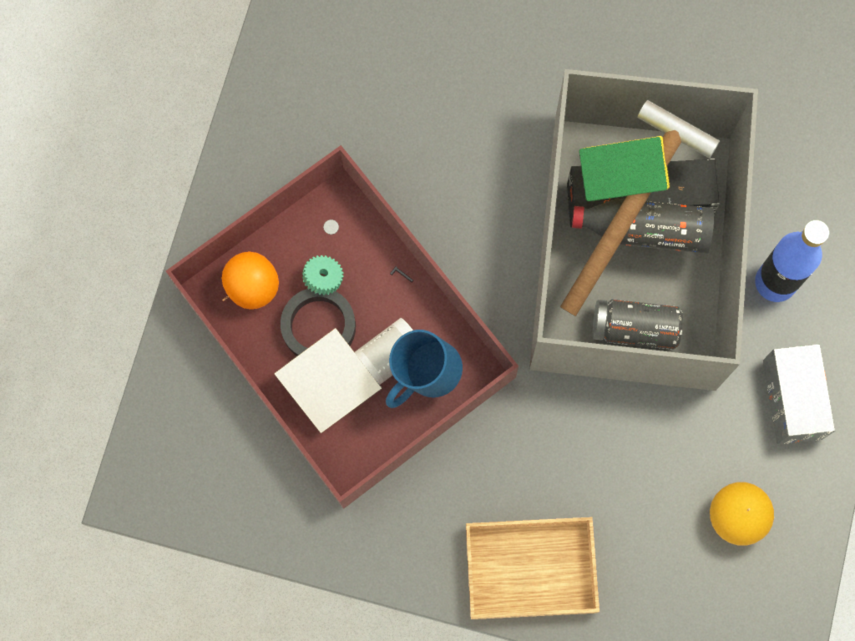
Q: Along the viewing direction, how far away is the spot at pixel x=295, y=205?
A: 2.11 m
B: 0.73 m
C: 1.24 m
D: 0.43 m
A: A: 2.11 m
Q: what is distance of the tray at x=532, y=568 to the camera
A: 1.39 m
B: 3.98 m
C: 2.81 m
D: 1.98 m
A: D: 1.98 m
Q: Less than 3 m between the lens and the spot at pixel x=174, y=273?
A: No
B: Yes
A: B: Yes
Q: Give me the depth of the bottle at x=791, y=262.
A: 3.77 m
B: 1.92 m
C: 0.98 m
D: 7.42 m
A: B: 1.92 m
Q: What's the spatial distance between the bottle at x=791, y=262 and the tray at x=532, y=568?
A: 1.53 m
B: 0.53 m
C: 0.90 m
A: B: 0.53 m
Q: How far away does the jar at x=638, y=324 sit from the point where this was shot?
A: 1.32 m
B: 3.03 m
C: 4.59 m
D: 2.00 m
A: D: 2.00 m
